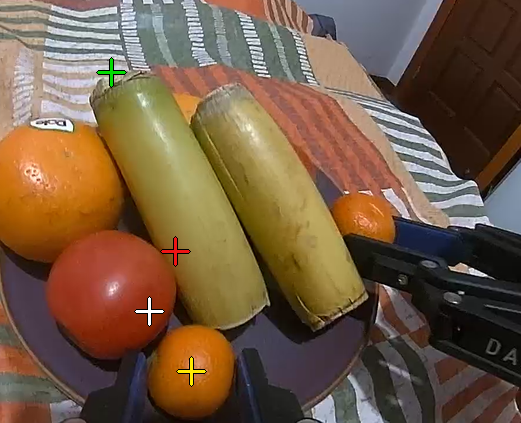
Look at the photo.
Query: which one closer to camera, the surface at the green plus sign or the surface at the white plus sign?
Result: the surface at the white plus sign
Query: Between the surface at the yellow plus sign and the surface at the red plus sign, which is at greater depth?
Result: the surface at the red plus sign
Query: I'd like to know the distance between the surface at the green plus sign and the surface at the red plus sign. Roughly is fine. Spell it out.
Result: eight inches
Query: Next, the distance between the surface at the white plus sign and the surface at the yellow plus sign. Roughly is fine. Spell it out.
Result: one inch
